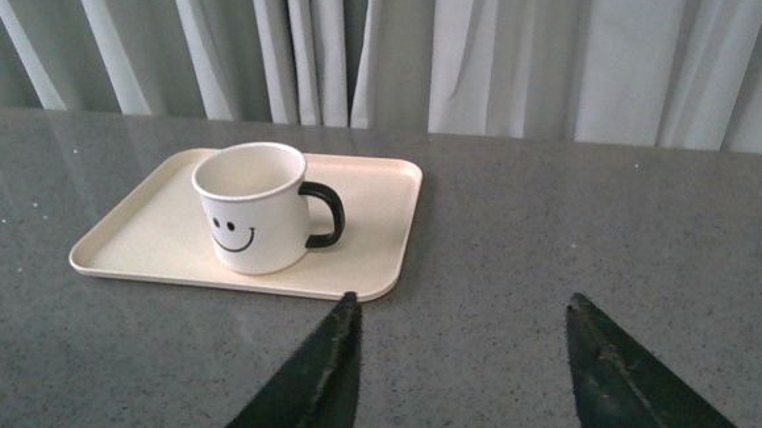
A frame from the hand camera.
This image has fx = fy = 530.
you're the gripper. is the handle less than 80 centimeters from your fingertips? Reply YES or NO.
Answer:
YES
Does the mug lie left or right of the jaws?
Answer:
left
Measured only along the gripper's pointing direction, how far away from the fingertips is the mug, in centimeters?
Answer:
about 28.2 centimeters
